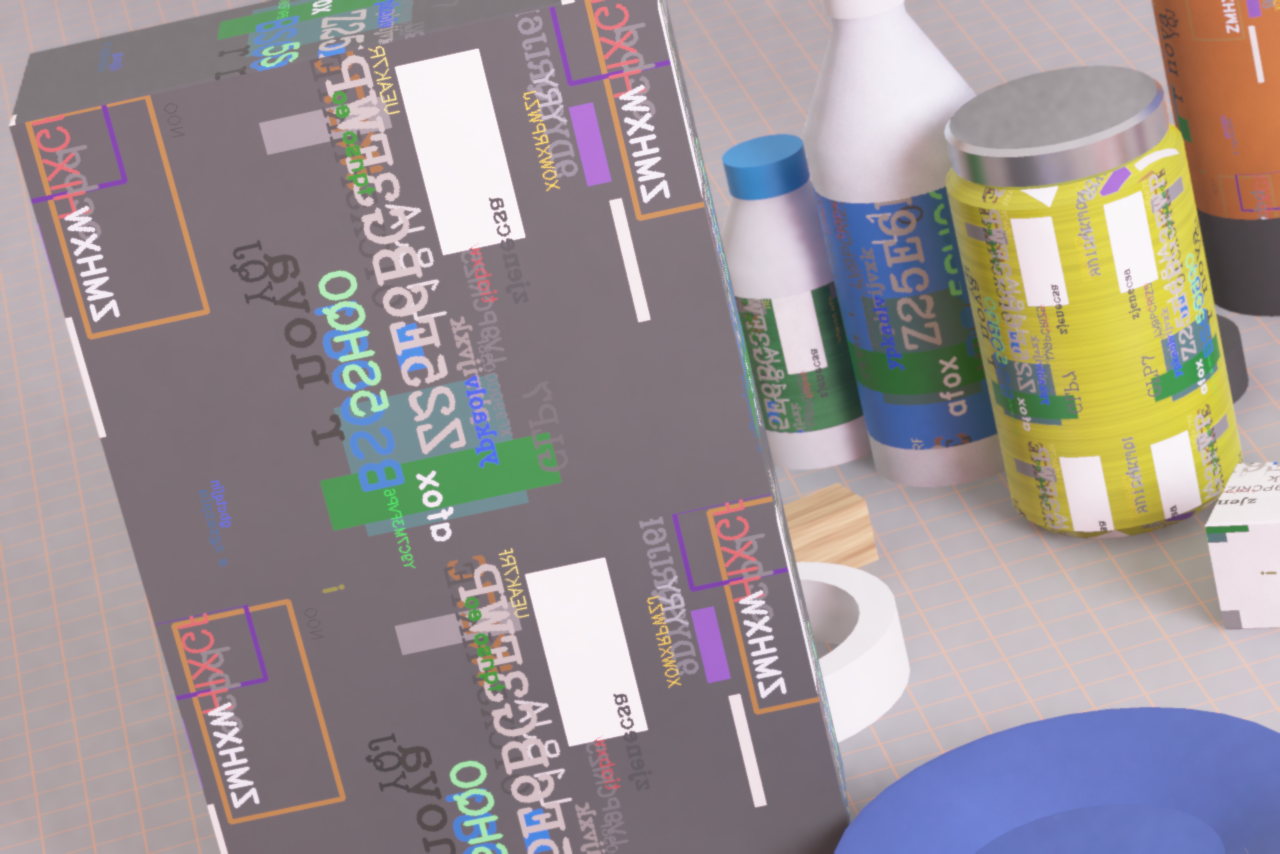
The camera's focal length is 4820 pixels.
the jar at (1092, 301) further from lens than the spot at (305, 110)
(yes/no) -> Yes.
Length of the straight line joining the jar at (1092, 301) and the spot at (169, 629)? [metres] No need to be exact. -> 0.4
With the spot at (169, 629) as zero, what's the depth of the bottle at (790, 307)? [metres] No need to be exact. -> 0.3
Along the viewing direction, how far away is the spot at (807, 784)? [metres] No need to be exact. -> 1.5
For this image, determine the depth of the spot at (572, 151). [metres] No need to be exact. -> 1.4
